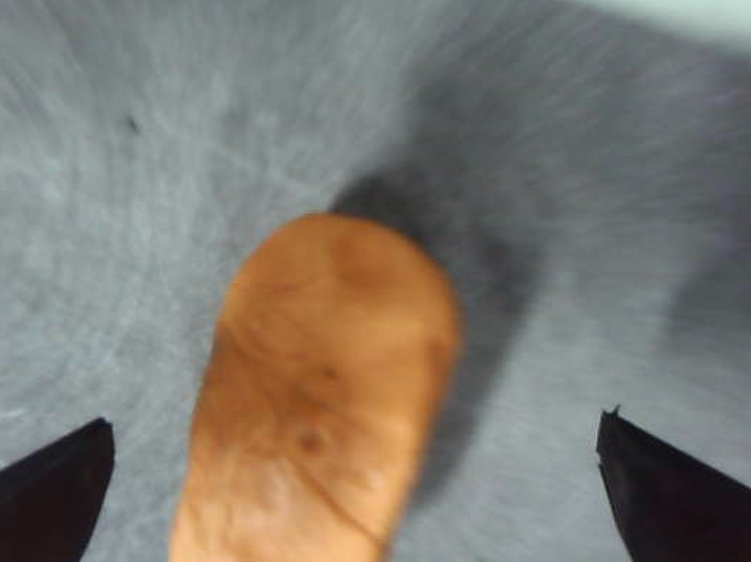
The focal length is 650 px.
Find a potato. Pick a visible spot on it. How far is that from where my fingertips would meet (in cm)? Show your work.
Where the fingertips would meet: pixel (359, 438), depth: about 12.3 cm
Potato: pixel (317, 411), depth: about 12.5 cm
Ahead = object depth - fingertip depth = 12.5 - 12.3 = 0.2 cm
Right of the fingertips: about -0.8 cm
Down from the fingertips: about -0.5 cm
Straight-line distance = sqrt(ahead^2 + right^2 + down^2) = sqrt(0.2^2 + (-0.8)^2 + (-0.5)^2) = 1.0 cm
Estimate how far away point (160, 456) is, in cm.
19.3
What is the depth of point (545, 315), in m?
0.156
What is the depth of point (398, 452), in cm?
12.2
